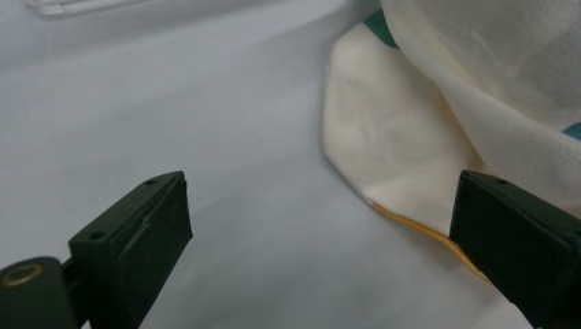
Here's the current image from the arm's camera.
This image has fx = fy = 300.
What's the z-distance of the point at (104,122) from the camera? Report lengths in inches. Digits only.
5.0

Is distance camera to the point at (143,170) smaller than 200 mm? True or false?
true

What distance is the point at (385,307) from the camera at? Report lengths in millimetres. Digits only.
131

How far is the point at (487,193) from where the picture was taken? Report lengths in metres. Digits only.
0.077

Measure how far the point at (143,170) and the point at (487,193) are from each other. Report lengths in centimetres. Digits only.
12.4

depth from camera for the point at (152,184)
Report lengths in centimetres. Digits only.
8.3

